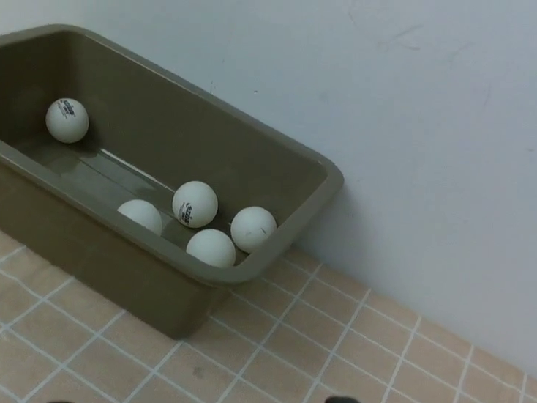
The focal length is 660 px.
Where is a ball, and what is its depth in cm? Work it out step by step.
Location: (66, 114)
Edge pixels: (67, 98), (67, 143)
Size in the image = 143 - 98 = 45 px
Real size ≈ 4.0 cm
Distance from the camera = focal length · real size / size in the image = 660 · 4.0 / 45 = 58.7 cm
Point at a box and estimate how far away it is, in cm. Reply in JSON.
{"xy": [47, 187], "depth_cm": 42.4}
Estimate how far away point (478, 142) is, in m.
0.503
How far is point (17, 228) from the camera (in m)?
0.498
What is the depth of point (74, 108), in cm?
61.4
